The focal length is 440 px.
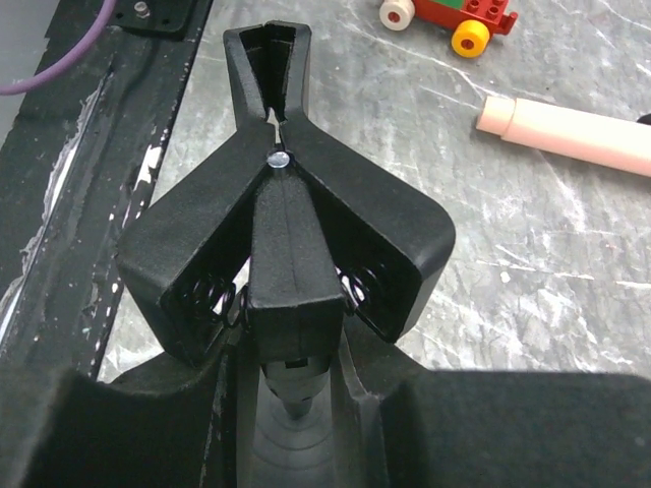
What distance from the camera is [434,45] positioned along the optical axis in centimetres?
37.2

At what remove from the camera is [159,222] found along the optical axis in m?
0.10

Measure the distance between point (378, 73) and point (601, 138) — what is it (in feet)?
0.56

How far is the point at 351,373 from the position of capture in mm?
76

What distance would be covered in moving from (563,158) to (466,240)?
106 millimetres

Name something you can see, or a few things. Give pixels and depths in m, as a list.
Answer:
- pale pink microphone [606,137]: 0.310 m

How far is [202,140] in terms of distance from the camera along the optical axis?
0.33 m

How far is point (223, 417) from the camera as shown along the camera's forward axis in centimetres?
7.8

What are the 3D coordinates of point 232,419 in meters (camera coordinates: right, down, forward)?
(-0.018, 0.034, 0.085)

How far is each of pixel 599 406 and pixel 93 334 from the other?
30.5cm

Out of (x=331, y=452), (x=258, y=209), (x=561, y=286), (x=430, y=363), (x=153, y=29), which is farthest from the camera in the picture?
(x=153, y=29)

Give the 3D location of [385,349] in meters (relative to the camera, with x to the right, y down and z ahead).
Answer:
(0.012, 0.022, 0.091)

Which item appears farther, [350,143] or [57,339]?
[350,143]

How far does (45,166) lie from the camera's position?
31.6 cm

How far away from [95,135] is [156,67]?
0.249ft

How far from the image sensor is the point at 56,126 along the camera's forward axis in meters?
0.33

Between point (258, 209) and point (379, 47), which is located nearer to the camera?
point (258, 209)

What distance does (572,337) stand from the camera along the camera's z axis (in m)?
0.29
